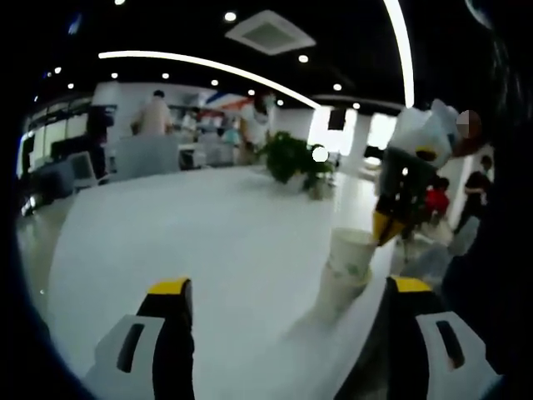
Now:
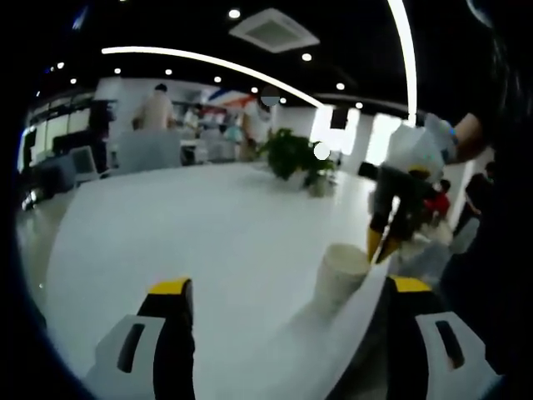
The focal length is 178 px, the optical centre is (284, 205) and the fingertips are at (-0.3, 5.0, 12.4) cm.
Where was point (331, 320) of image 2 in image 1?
[333, 325]
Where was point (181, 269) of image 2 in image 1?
[181, 271]
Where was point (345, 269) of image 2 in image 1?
[347, 273]
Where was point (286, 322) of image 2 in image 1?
[287, 327]
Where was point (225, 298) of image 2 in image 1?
[226, 304]
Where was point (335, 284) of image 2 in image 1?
[337, 290]
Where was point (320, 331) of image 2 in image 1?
[322, 336]
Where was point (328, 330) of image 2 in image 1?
[330, 335]
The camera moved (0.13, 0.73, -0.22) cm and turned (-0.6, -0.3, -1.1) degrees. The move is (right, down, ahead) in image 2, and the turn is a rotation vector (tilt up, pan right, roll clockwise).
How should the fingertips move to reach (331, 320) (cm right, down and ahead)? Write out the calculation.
In image 1: (333, 325)
Lens distortion: too large to triangulate
Depth ≈ 24.7 cm
Right of the camera ≈ 7.8 cm
Down from the camera ≈ 19.4 cm
From the fingertips = (right, down, depth) - fingertips = (7.8, 19.4, 24.7) - (-0.3, 5.0, 12.4) = (8.1, 14.4, 12.3) cm
Between the fingers? no
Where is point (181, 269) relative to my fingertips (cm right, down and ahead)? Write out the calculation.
In image 1: (181, 271)
Lens distortion: too large to triangulate
Depth ≈ 28.7 cm
Right of the camera ≈ -20.0 cm
Down from the camera ≈ 12.5 cm
From the fingertips = (right, down, depth) - fingertips = (-20.0, 12.5, 28.7) - (-0.3, 5.0, 12.4) = (-19.7, 7.5, 16.3) cm
Between the fingers? no
